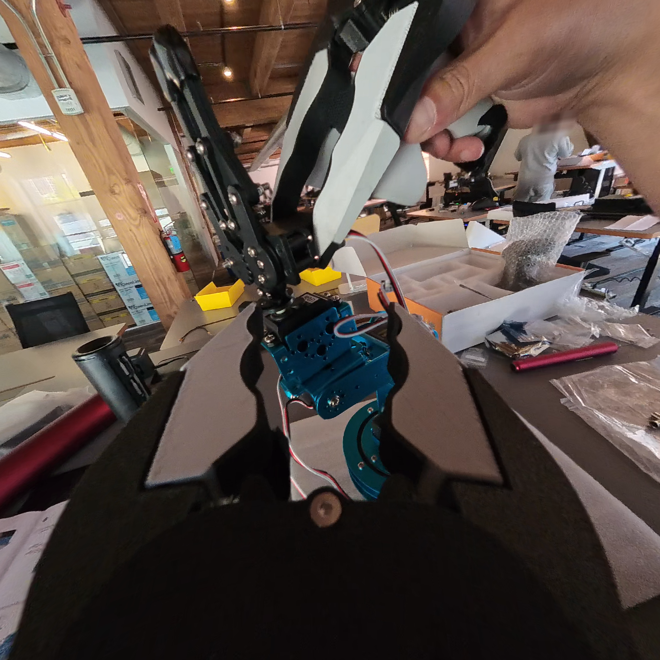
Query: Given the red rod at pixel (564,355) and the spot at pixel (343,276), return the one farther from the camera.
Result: The spot at pixel (343,276).
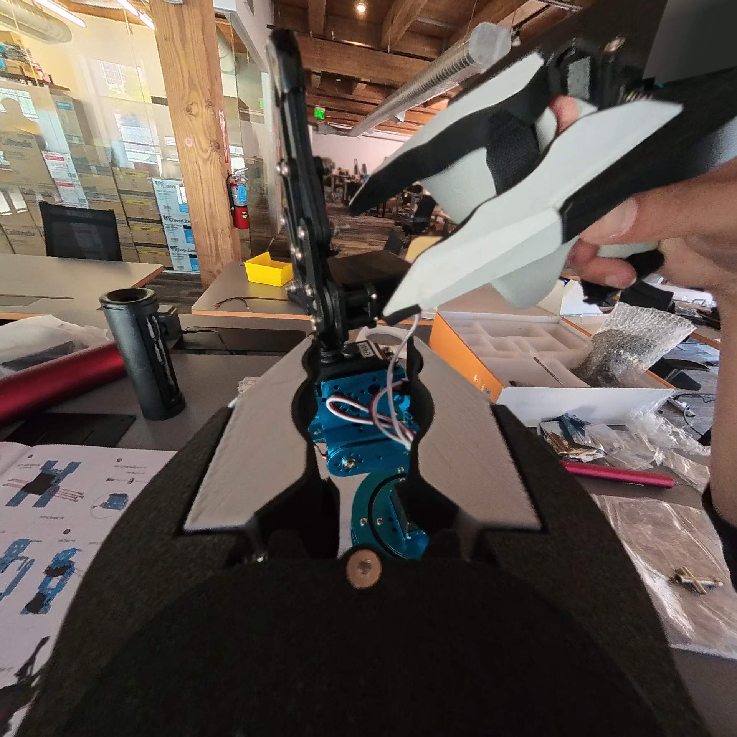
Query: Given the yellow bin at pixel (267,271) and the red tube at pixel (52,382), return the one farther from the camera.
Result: The yellow bin.
